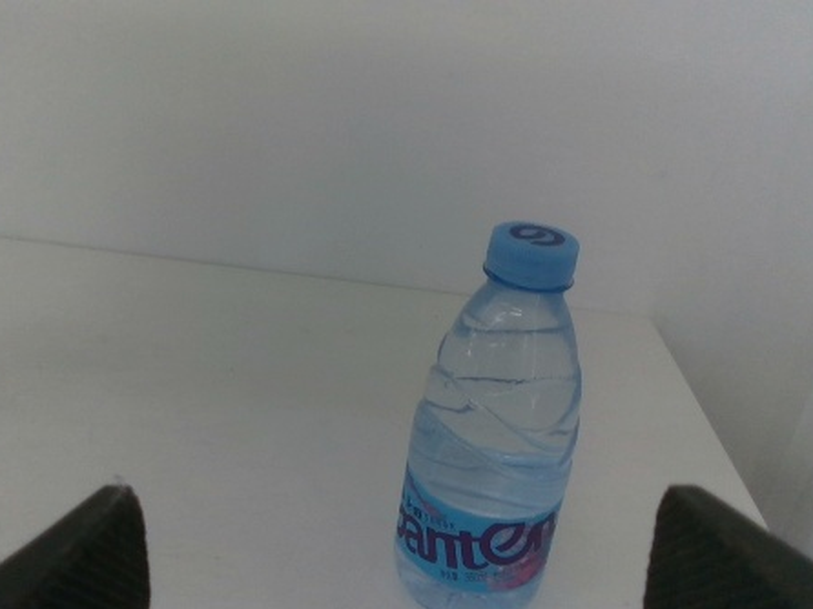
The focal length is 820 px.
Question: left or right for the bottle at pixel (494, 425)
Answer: right

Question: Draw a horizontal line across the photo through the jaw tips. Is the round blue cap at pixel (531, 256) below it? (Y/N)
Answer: N

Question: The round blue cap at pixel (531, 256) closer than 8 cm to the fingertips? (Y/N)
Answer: N

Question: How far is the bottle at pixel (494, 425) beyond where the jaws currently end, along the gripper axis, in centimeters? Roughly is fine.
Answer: 17

